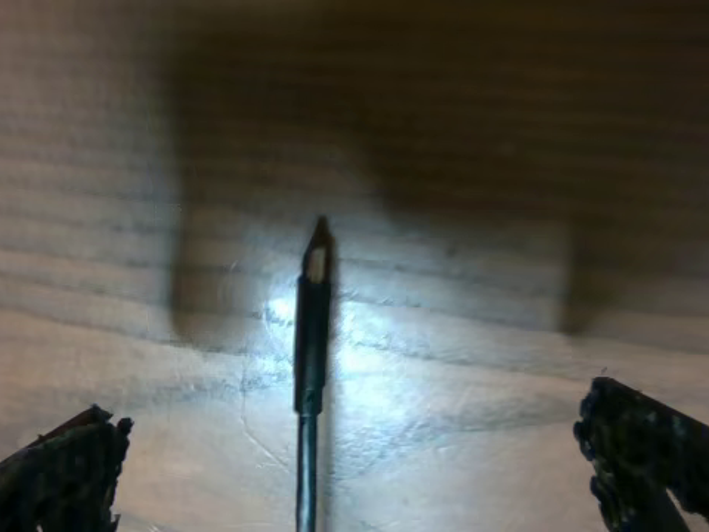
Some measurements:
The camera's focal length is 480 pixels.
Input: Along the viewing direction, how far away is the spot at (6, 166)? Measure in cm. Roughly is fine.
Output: 10 centimeters
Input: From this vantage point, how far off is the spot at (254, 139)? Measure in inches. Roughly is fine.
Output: 4 inches
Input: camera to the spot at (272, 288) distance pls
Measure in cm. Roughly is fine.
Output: 11 centimeters
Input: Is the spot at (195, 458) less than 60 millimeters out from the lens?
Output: no
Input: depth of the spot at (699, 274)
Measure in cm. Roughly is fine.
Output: 10 centimeters
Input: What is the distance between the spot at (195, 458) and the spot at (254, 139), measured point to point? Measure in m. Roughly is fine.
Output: 0.09 meters
